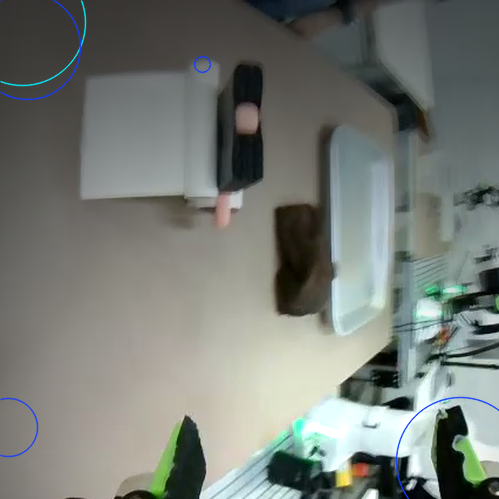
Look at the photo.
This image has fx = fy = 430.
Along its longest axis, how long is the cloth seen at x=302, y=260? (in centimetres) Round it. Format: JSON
{"result_cm": 16}
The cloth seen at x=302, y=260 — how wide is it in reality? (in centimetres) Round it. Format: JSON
{"result_cm": 7}
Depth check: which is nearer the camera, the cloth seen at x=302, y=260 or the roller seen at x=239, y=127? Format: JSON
{"result": "roller"}
